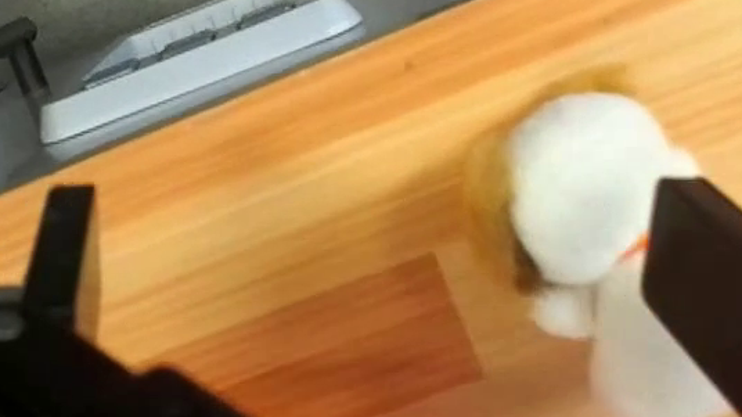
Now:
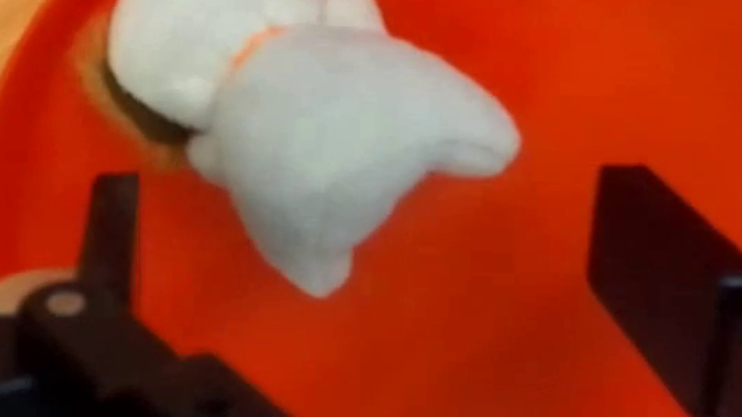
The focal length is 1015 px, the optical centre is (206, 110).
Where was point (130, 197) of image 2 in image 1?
on the gripper
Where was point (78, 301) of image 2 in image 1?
on the gripper
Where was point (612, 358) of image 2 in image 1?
out of view
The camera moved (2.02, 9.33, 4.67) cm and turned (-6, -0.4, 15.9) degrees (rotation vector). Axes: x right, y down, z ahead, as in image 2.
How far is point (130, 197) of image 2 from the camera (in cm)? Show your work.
Match in image 1: it moves with the camera, so can't triangulate
Estimated depth ≈ 14.6 cm
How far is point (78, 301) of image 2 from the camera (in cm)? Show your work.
Match in image 1: it moves with the camera, so can't triangulate
Estimated depth ≈ 11.8 cm
